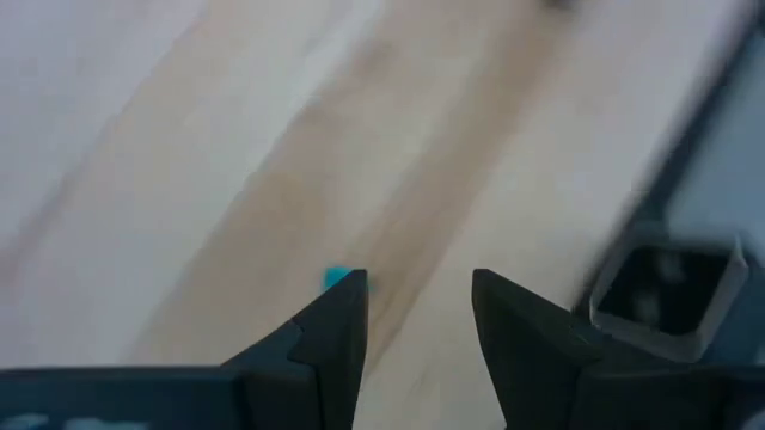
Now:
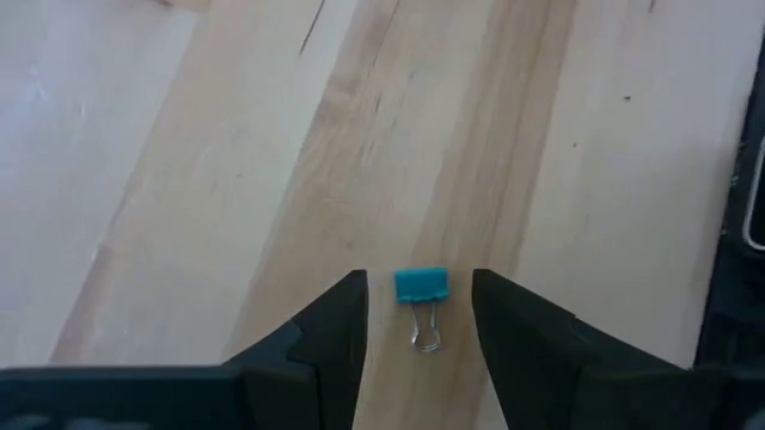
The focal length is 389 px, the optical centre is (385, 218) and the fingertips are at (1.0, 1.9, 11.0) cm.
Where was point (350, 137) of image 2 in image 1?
[322, 141]
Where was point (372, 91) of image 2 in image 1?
[353, 109]
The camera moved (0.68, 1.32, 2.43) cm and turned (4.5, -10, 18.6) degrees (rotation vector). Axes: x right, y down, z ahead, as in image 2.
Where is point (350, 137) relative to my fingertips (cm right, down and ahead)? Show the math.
In image 1: (322, 141)
Lens distortion: small
Corrected for the turn = (322, 141) rotated by (-4.5, 10, -18.6) degrees = (374, 186)
Parallax in y = 186 − 137 = 49 px
Pixels from centre = 186 − 218 = -32 px
Depth = (focal length × move down − pixels from centre × move ahead) / parallax = (389 × 1.32 − (-32) × 2.43) / 49 = (513.48 − (-77.76)) / 49 = 591.24 / 49 = 12.1 cm
Right of the camera = (x − centre x) × depth / focal length = (350 − 385) × 12.1 / 389 = -1.1 cm
Down from the camera = (y − centre y) × depth / focal length = (137 − 218) × 12.1 / 389 = -2.5 cm
Offset = (right, down, depth) − fingertips = (-1.1, -2.5, 12.1) − (1.0, 1.9, 11.0) = (-2.1, -4.4, 1.1) cm
Is that point where the fingertips would close? no
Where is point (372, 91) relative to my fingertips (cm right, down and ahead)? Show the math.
In image 1: (353, 109)
Lens distortion: small
Corrected for the turn = (353, 109) rotated by (-4.5, 10, -18.6) degrees = (392, 146)
Parallax in y = 146 − 91 = 55 px
Pixels from centre = 146 − 218 = -72 px
Depth = (focal length × move down − pixels from centre × move ahead) / parallax = (389 × 1.32 − (-72) × 2.43) / 55 = (513.48 − (-174.96)) / 55 = 688.44 / 55 = 12.5 cm
Right of the camera = (x − centre x) × depth / focal length = (372 − 385) × 12.5 / 389 = -0.4 cm
Down from the camera = (y − centre y) × depth / focal length = (91 − 218) × 12.5 / 389 = -4.1 cm
Offset = (right, down, depth) − fingertips = (-0.4, -4.1, 12.5) − (1.0, 1.9, 11.0) = (-1.4, -6.0, 1.5) cm
Is that point where the fingertips would close? no
